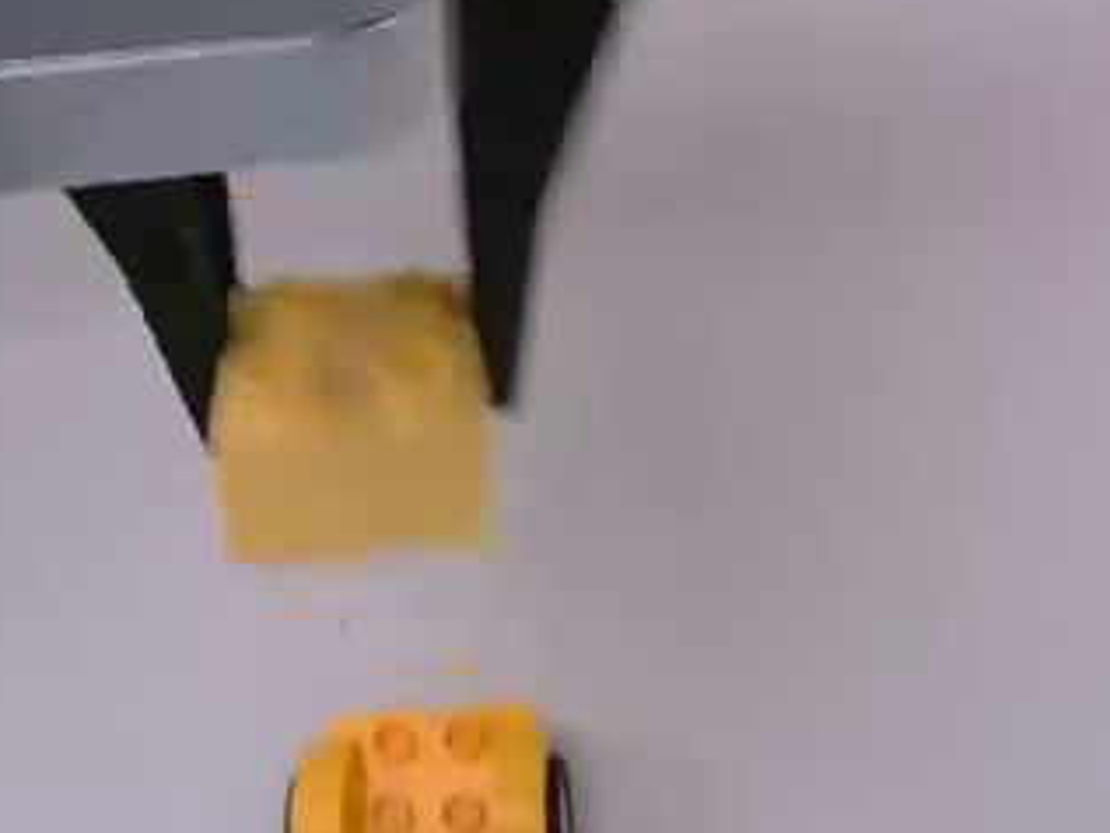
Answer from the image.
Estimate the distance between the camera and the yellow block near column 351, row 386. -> 0.168 m.
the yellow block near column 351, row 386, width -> 0.033 m.
